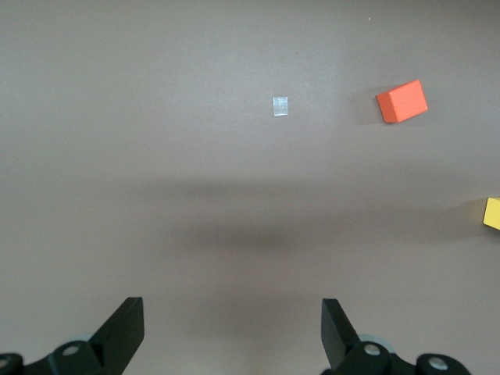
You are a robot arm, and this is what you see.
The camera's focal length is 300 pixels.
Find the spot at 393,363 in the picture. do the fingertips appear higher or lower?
Higher.

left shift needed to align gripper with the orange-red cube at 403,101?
No.

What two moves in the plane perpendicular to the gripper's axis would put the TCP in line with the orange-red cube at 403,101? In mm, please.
244 mm right; 173 mm up.

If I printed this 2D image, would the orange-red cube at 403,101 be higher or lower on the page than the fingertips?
Higher.

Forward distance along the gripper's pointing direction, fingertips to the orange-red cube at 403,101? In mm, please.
319 mm forward.

